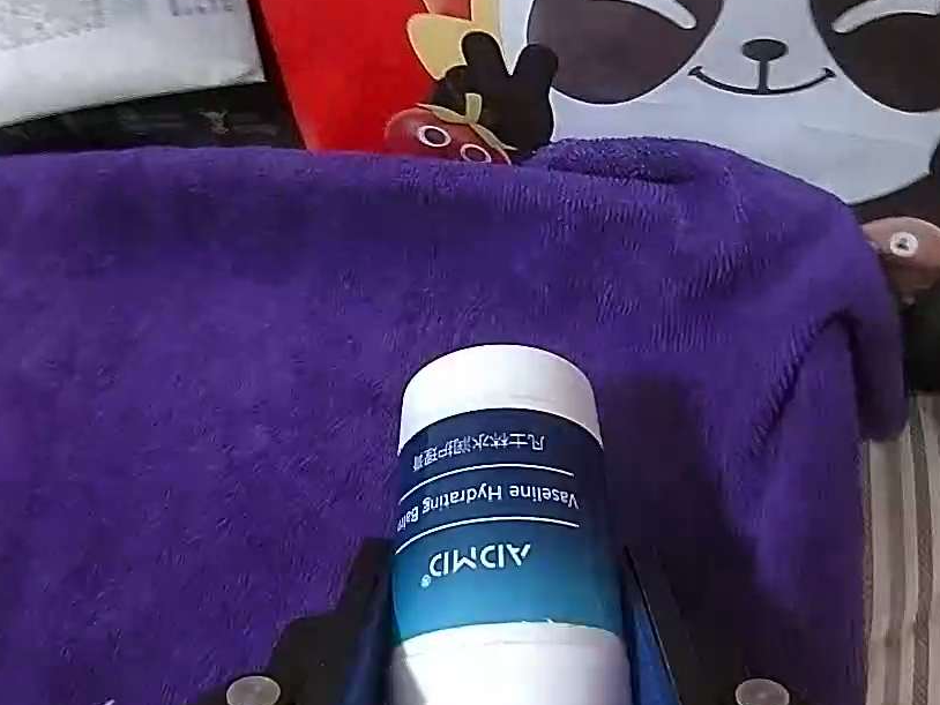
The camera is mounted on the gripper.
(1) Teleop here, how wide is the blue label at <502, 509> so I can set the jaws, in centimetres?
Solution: 3.1 cm
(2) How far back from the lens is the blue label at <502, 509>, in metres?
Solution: That's 0.095 m.
